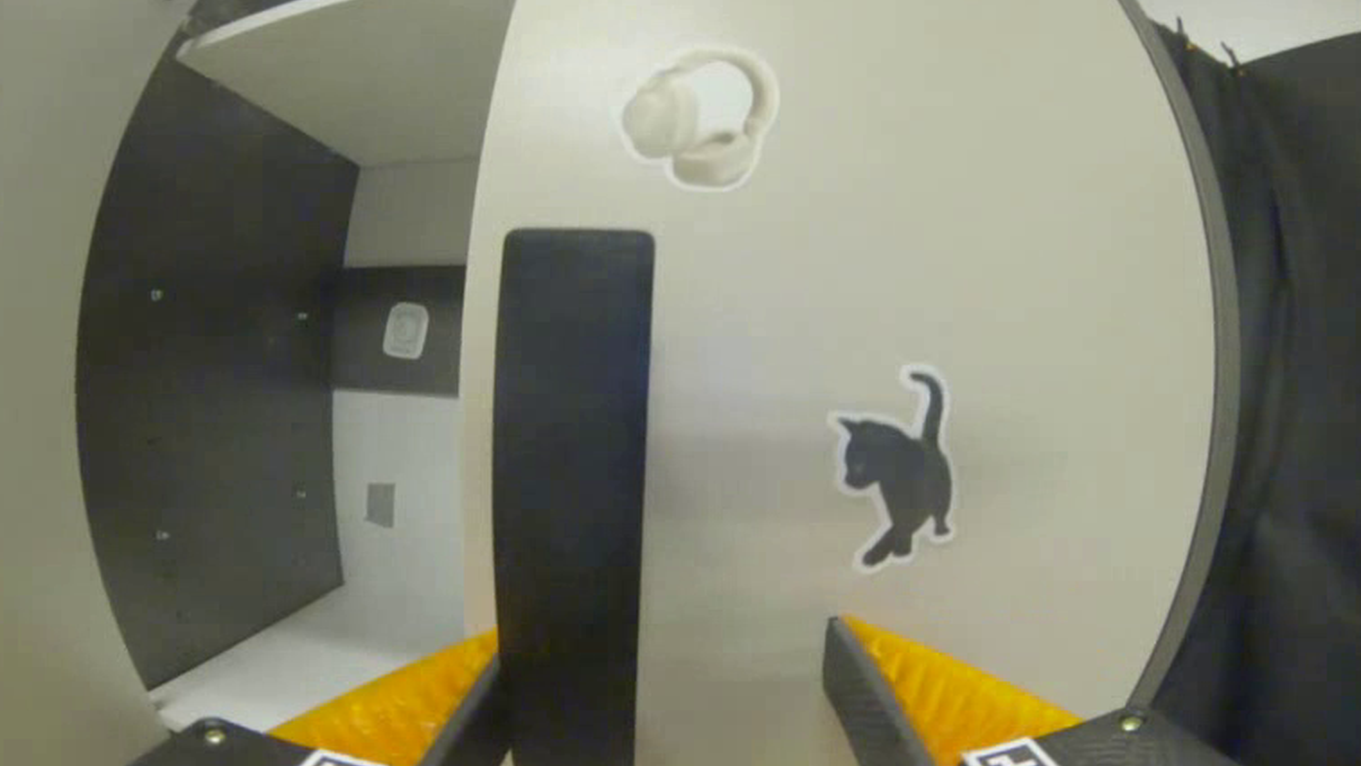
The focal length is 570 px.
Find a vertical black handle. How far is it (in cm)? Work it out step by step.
Location: (572, 277)
Endpoints: (492, 502), (640, 508)
Apparent size = √((640 − 492)² + (508 − 502)²) = 148 px
Physical size ≈ 3.1 cm
Depth = focal length × physical size / apparent size = 570 × 3.1 / 148 = 11.9 cm
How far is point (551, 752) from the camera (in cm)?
11.4
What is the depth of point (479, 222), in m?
0.14
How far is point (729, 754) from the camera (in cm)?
14.0
